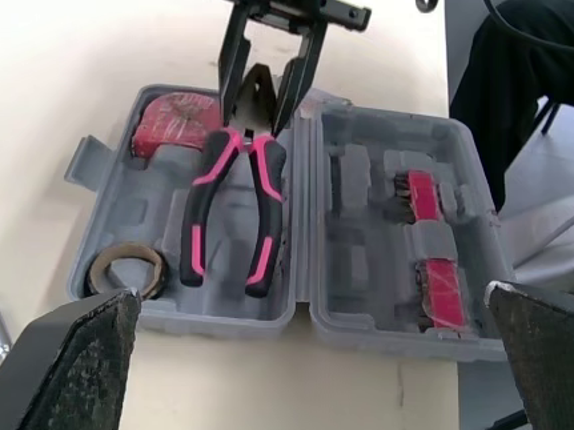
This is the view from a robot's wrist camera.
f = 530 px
Operator: Distance of the red tape measure @ (172,124) from camera < 66 centimeters?
Robot: Yes.
Operator: What depth would a depth sensor at the camera report for the point at (388,377)? Round it.
Robot: Approximately 27 centimeters.
Operator: Range to the point at (537,358)? Round it.
Robot: Approximately 9 centimeters.
